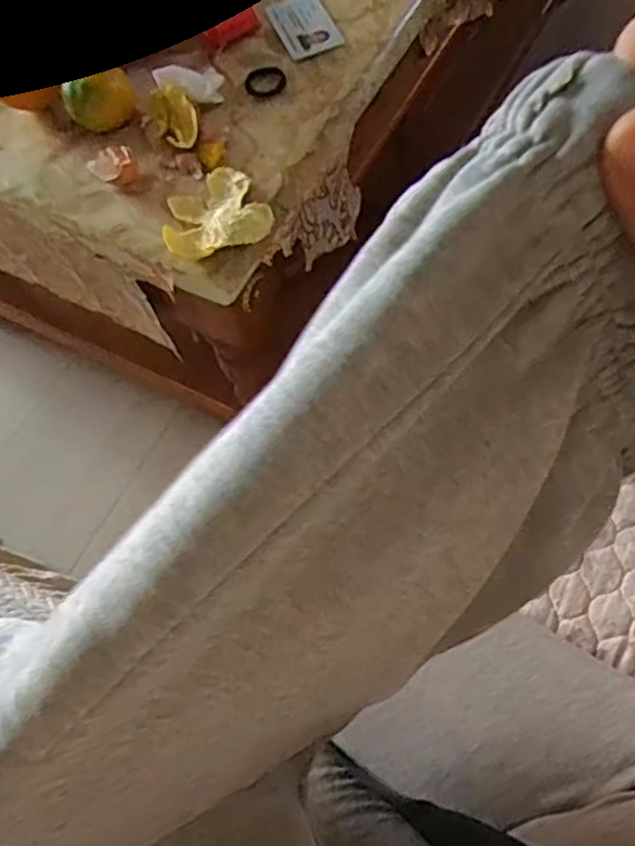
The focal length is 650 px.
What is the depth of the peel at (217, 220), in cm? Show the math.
Endpoints: (163, 240), (251, 185)
Real size: about 8.8 cm
Size in pixels = sqrt((251 - 163)^2 + (240 - 185)^2) = 104 px
Depth = focal length * real size / size in pixels = 650 * 8.8 / 104 = 55.0 cm
